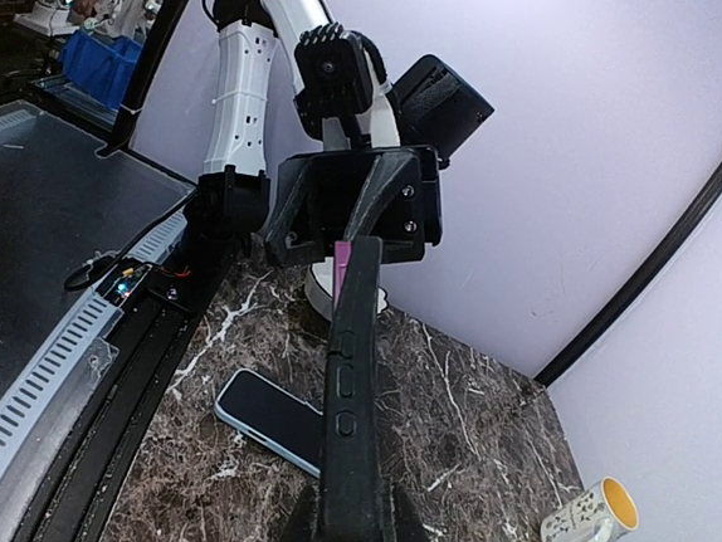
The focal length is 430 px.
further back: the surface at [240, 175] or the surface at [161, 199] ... the surface at [161, 199]
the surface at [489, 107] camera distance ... 11.7 inches
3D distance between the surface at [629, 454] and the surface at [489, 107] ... 26.9 inches
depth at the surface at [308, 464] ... 15.6 inches
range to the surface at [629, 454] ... 24.7 inches
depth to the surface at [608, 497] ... 18.3 inches
